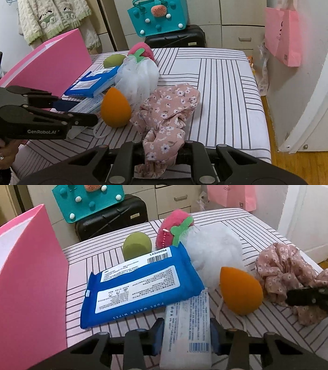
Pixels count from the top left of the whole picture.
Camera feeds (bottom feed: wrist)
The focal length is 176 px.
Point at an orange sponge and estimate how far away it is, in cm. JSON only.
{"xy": [240, 294], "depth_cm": 15.6}
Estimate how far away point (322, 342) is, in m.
0.144
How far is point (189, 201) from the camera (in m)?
1.123
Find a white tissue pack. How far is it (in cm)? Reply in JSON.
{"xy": [186, 336], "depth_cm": 13.1}
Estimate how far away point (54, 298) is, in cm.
15.5
